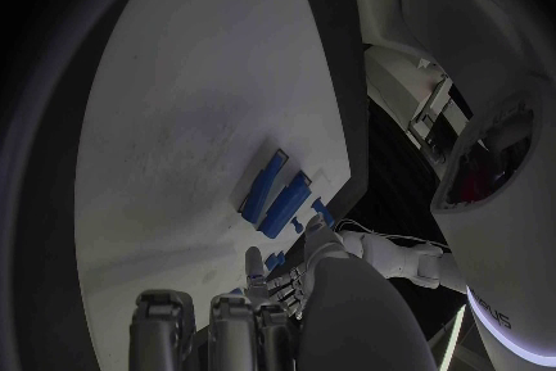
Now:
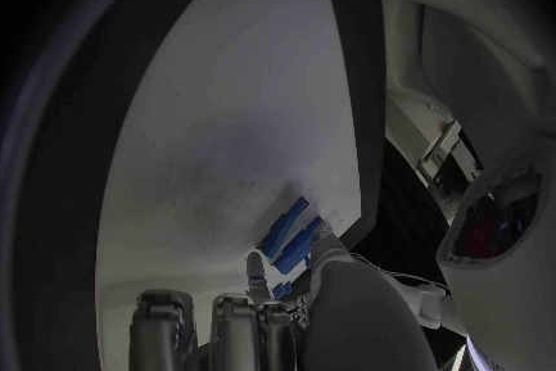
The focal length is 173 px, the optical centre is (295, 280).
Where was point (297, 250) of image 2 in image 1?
[283, 211]
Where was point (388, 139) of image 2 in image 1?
[374, 100]
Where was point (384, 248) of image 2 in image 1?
[379, 213]
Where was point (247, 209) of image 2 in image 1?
[223, 170]
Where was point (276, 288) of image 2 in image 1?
[268, 259]
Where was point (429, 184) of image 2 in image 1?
[421, 145]
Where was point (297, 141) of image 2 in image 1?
[268, 90]
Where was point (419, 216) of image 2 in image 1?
[412, 178]
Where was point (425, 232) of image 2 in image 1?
[419, 194]
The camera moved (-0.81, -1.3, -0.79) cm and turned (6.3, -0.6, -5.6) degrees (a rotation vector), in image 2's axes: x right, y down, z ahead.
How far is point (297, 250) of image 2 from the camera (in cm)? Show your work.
In image 1: (283, 211)
Lens distortion: too large to triangulate
Depth ~ 17.9 cm
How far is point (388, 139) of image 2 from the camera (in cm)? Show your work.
In image 1: (374, 100)
Lens distortion: too large to triangulate
Depth ~ 106.7 cm
